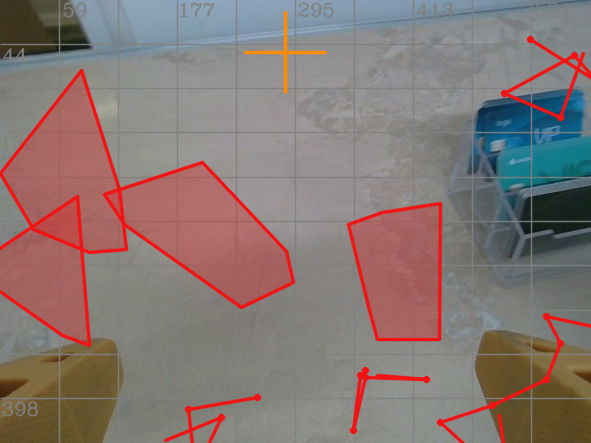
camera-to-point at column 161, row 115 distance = 38.6 centimeters.
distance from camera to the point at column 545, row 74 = 42.2 centimeters.
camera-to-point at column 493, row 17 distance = 49.6 centimeters.
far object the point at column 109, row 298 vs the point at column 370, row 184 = The point at column 370, row 184.
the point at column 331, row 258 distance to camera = 28.7 centimeters.
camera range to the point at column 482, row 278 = 27.6 centimeters.
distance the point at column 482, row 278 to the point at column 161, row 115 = 34.6 centimeters.
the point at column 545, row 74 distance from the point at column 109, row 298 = 51.9 centimeters.
